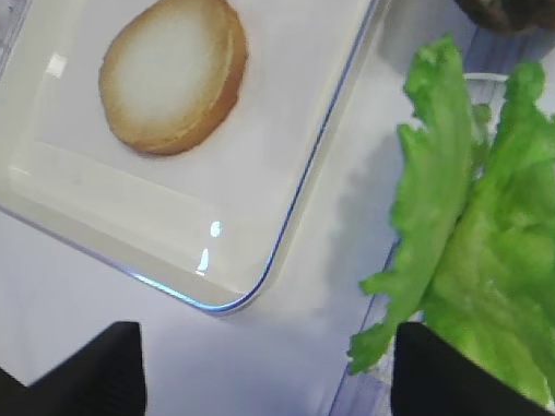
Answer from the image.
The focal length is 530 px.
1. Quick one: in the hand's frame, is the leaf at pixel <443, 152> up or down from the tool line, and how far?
Up: 4.0 centimetres
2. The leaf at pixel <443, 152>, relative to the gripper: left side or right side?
Right
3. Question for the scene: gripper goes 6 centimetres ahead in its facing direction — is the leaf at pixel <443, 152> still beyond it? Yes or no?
No
